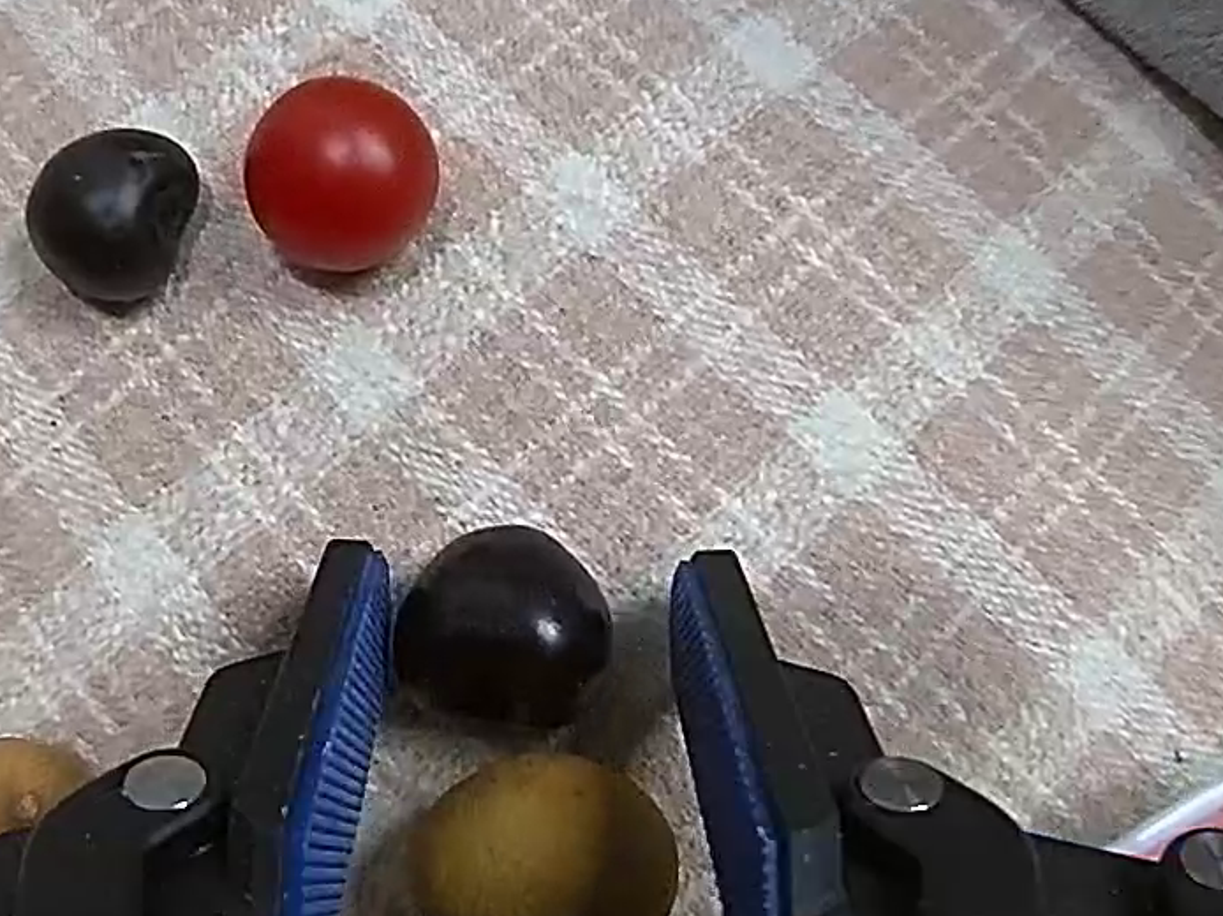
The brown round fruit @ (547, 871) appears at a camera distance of 10 cm.
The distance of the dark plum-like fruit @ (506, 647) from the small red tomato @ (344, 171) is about 6 cm.
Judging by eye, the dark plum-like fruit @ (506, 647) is 11 cm from the camera.
